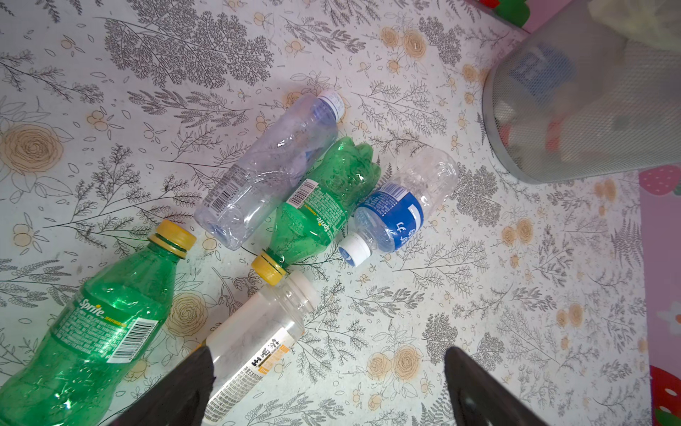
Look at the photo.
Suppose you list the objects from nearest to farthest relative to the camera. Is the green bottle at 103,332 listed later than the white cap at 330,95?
No
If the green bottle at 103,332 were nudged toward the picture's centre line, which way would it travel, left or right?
Right
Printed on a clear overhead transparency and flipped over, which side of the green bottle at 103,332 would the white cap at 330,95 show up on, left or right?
Left
